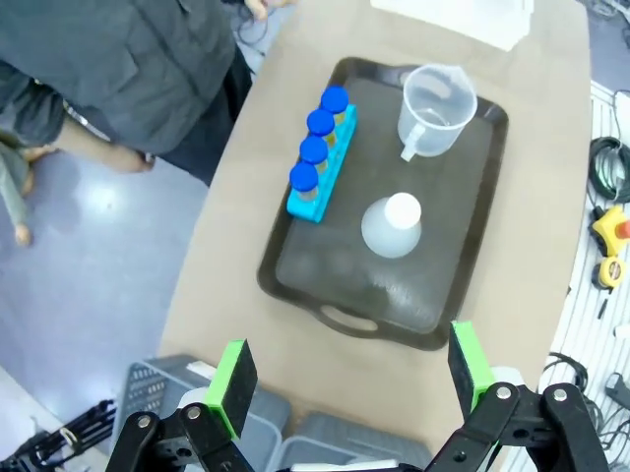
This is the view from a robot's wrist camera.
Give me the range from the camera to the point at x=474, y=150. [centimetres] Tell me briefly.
Roughly 50.6 centimeters from the viewpoint.
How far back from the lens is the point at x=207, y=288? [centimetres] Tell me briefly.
Approximately 53.3 centimeters.
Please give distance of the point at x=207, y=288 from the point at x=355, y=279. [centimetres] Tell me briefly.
Close to 22.8 centimeters.
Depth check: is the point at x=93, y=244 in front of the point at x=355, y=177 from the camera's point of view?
No
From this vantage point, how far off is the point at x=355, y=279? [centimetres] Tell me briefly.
Close to 50.5 centimeters.
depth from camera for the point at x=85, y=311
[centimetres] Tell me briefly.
Looks like 153.8 centimeters.
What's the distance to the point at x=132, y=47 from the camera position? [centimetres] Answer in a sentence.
The depth is 42.5 centimeters.
